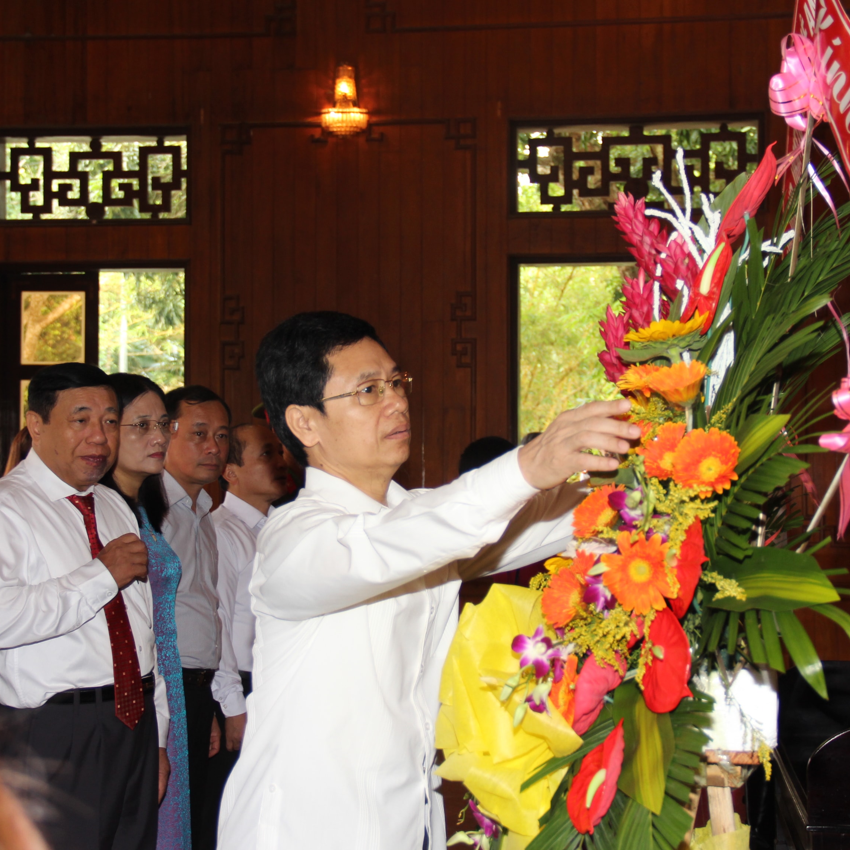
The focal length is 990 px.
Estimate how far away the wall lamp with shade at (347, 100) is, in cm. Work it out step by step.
Endpoints: (345, 64), (344, 135)
Real size: about 34.8 cm
Size in the image = sqrt((345 - 344)^2 + (135 - 64)^2) = 71 px
Distance from the camera = focal length * real size / size in the image = 990 * 34.8 / 71 = 485.2 cm
